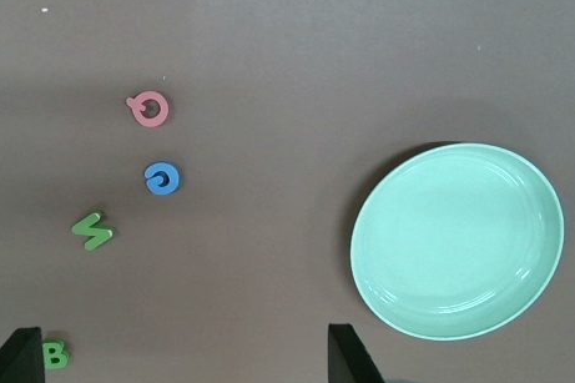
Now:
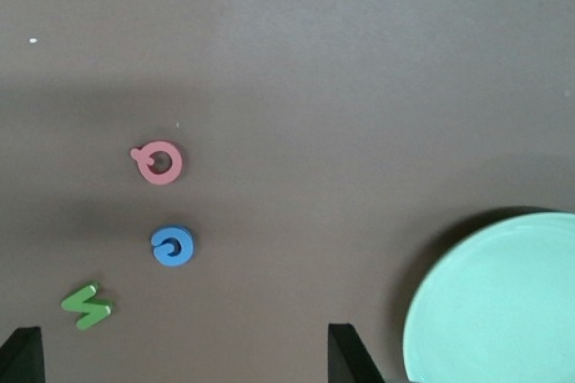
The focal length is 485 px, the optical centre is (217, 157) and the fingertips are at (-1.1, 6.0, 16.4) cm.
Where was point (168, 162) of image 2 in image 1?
[157, 108]
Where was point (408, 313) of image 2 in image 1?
[354, 233]
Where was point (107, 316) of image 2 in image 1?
[110, 238]
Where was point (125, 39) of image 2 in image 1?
[119, 8]
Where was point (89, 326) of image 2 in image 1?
[95, 247]
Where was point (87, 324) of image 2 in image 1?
[94, 246]
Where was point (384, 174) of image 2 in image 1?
[333, 116]
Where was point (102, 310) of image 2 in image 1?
[106, 233]
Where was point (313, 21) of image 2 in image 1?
out of view
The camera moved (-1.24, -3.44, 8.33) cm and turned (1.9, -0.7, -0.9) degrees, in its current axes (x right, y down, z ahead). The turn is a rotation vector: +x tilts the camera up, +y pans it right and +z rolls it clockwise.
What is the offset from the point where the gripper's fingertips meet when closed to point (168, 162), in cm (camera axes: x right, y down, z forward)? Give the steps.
Same point in image 1: (157, 108)
Lens distortion: small
Corrected for the turn = (157, 108) rotated by (-1.9, 0.7, 0.9) degrees = (164, 123)
Shift in y = 123 - 162 = -39 px
Pixels from centre = 123 - 157 = -34 px
Depth = (focal length * move down - pixels from centre * move ahead) / shift = (485 * (-3.44) - (-34) * 8.33) / (-39) = (-1668.4 - (-283.22)) / (-39) = -1385.18 / (-39) = 35.5 cm
Right of the camera = (x - centre x) * depth / focal length = (168 - 217) * 35.5 / 485 = -3.6 cm
Down from the camera = (y - centre y) * depth / focal length = (162 - 157) * 35.5 / 485 = 0.4 cm
Offset = (right, down, depth) - fingertips = (-3.6, 0.4, 35.5) - (-1.1, 6.0, 16.4) = (-2.5, -5.6, 19.1) cm
If I closed now, would that point be between the fingertips? no
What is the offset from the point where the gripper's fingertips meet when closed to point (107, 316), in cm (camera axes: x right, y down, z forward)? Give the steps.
Same point in image 1: (110, 238)
Lens distortion: small
Corrected for the turn = (110, 238) rotated by (-1.9, 0.7, 0.9) degrees = (114, 253)
Shift in y = 253 - 316 = -63 px
Pixels from centre = 253 - 157 = 96 px
Depth = (focal length * move down - pixels from centre * move ahead) / shift = (485 * (-3.44) - 96 * 8.33) / (-63) = (-1668.4 - 799.68) / (-63) = -2468.08 / (-63) = 39.2 cm
Right of the camera = (x - centre x) * depth / focal length = (107 - 217) * 39.2 / 485 = -8.9 cm
Down from the camera = (y - centre y) * depth / focal length = (316 - 157) * 39.2 / 485 = 12.9 cm
Offset = (right, down, depth) - fingertips = (-8.9, 12.9, 39.2) - (-1.1, 6.0, 16.4) = (-7.8, 6.9, 22.8) cm
If I closed now, would that point be between the fingertips? no
